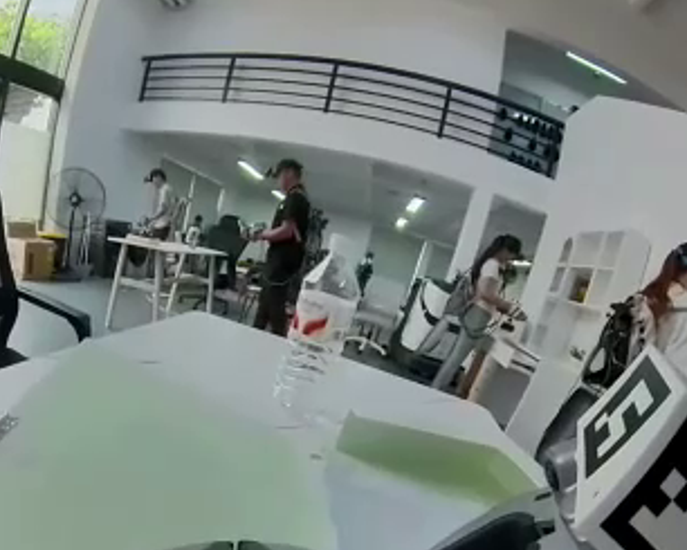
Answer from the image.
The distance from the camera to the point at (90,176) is 4.03 metres.
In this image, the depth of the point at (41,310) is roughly 2.40 metres.
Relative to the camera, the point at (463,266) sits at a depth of 5.22 metres.
